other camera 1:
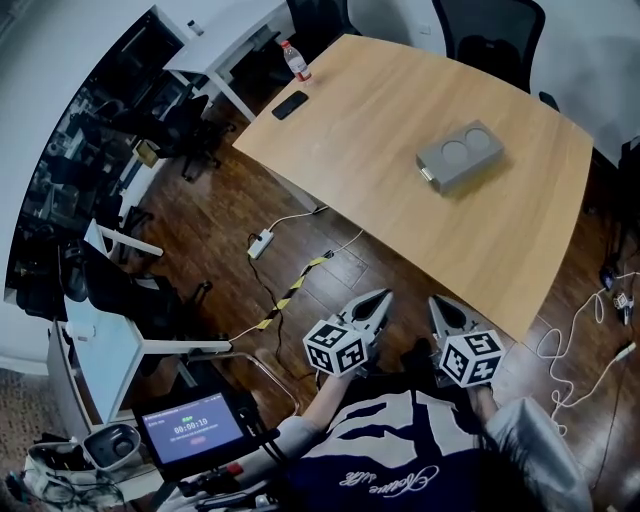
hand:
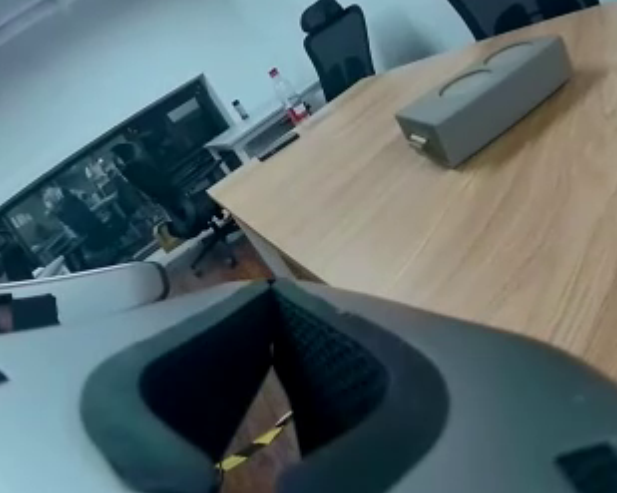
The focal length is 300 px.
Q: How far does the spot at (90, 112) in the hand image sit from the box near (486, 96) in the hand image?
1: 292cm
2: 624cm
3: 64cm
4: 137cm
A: 1
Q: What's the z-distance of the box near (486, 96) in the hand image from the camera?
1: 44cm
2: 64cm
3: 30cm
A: 3
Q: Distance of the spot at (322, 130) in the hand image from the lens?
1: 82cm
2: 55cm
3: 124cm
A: 1
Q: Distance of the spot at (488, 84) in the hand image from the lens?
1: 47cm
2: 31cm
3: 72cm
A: 2
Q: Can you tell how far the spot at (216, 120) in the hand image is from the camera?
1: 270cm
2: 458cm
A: 1
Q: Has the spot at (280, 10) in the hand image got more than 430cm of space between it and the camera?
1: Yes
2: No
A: 2
